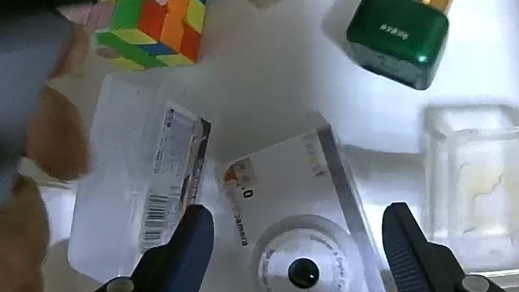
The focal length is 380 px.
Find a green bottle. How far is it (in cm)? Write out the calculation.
Location: (400, 23)
Opposite edges: (358, 6), (445, 40)
Size in the image = sqrt((445 - 358)^2 + (40 - 6)^2) = 93 px
Physical size: about 3.6 cm
Depth = focal length * physical size / size in the image = 380 * 3.6 / 93 = 14.7 cm
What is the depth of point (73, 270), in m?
0.19
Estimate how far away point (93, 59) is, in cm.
22.7
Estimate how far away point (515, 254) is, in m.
0.14
